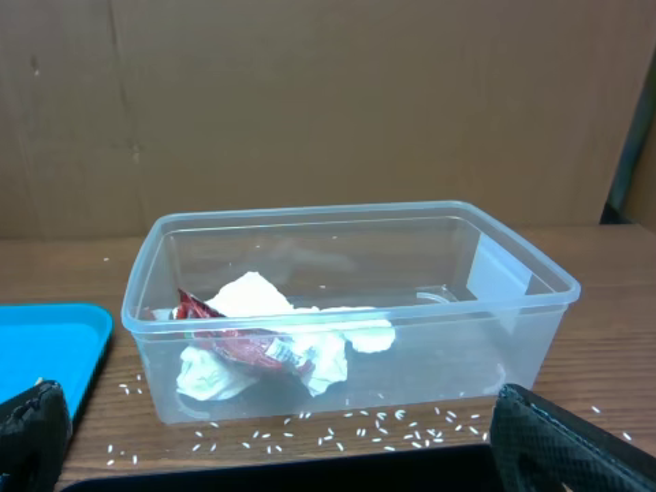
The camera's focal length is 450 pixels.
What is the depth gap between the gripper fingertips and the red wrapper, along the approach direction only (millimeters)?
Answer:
Approximately 168 millimetres.
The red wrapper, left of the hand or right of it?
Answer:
Left.
